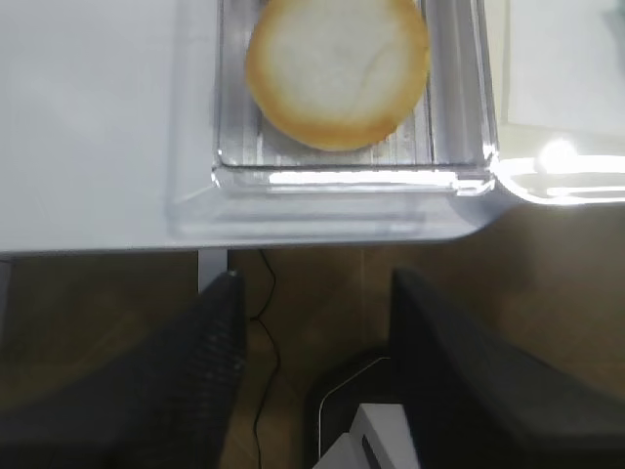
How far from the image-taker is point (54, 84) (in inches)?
11.08

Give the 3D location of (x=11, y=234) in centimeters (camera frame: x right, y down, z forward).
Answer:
(-16.4, 1.2, 26.2)

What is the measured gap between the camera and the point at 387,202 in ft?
0.890

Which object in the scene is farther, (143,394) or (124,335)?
(124,335)

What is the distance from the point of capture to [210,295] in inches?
4.03

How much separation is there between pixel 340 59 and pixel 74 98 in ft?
0.515

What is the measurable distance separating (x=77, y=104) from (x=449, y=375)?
0.272 m

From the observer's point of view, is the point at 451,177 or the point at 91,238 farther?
the point at 91,238

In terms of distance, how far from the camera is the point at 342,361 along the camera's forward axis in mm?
1000

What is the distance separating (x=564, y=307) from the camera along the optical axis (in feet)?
3.397

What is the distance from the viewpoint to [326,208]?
10.61 inches

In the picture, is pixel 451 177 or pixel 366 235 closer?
pixel 451 177

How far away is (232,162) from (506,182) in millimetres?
151

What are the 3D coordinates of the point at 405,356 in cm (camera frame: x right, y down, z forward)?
(2.0, 3.2, 10.7)

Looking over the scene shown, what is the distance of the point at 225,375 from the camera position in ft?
0.328

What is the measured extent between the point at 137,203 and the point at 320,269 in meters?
0.791

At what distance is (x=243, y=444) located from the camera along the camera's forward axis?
0.978 metres

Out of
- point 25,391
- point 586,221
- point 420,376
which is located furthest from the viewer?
point 586,221

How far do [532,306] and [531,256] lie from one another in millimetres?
107

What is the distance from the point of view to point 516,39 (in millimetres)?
293

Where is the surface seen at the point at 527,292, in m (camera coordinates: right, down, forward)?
(0.462, 0.174, 1.040)

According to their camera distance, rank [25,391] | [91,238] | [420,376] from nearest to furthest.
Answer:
[420,376], [91,238], [25,391]

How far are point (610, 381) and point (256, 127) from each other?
106.4cm
